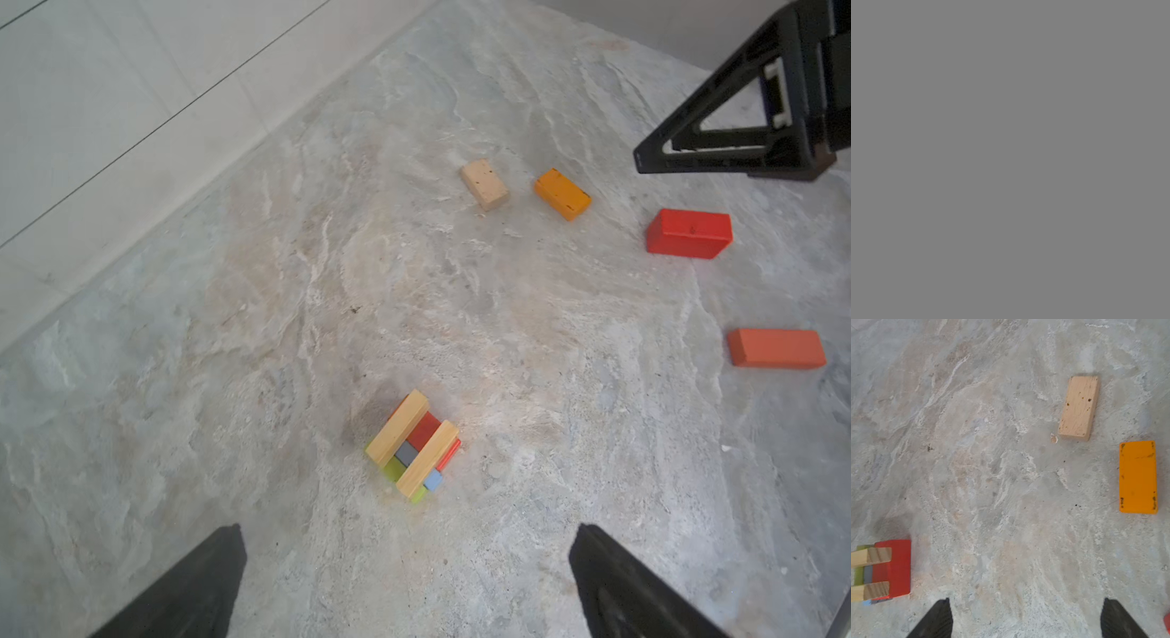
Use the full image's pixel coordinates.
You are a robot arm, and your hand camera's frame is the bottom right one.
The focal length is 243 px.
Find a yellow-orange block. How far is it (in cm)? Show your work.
Position in the image: (1138, 475)
Edge pixels: (1136, 441), (1139, 513)
Size in pixels = √((1139 − 1136)² + (513 − 441)²) = 72 px
Actual size ≈ 5.8 cm
Depth = focal length × actual size / size in pixels = 243 × 5.8 / 72 = 19.6 cm
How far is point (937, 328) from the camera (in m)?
0.380
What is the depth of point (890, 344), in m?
0.425
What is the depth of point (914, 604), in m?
0.289
